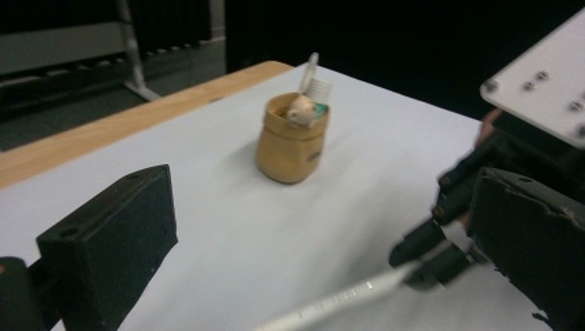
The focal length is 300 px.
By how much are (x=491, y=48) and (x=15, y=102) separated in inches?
82.25

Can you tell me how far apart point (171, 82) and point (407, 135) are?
5.938 ft

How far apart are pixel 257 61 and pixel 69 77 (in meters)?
1.253

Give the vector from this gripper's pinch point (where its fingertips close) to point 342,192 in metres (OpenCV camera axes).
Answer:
(0.048, 0.023, 0.230)

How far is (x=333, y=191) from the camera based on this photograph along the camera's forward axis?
34.5 centimetres

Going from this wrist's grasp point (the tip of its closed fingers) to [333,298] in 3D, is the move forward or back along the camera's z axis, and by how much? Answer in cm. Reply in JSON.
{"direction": "forward", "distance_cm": 7.2}

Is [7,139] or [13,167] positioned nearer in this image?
[13,167]

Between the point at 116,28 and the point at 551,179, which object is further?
the point at 116,28

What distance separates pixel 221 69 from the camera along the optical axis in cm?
214.9

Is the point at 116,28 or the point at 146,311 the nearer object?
the point at 146,311

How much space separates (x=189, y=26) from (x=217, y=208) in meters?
2.493

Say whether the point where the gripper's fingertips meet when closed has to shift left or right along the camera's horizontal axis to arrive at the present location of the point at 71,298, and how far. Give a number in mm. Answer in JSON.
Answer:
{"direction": "left", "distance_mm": 52}

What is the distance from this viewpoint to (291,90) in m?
0.551

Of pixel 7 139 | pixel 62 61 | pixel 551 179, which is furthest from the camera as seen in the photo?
pixel 62 61

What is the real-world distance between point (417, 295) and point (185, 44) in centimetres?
261.7

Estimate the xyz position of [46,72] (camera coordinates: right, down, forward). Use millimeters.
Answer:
(-1452, -552, 1752)

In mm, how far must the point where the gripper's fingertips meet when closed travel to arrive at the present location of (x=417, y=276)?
112

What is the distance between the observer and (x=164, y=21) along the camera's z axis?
2193mm

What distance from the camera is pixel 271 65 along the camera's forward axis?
687 millimetres

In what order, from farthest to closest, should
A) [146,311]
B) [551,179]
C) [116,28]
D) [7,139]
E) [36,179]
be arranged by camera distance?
[116,28]
[7,139]
[36,179]
[146,311]
[551,179]

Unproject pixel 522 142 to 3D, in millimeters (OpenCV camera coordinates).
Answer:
(139, -14, 180)

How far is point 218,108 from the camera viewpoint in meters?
0.468

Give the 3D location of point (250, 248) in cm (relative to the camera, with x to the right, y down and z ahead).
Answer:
(-3.8, 7.5, 26.9)

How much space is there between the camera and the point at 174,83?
1.901 m

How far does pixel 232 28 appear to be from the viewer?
1437 millimetres

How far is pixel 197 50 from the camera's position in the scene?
2416mm

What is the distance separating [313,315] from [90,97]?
6.411 ft
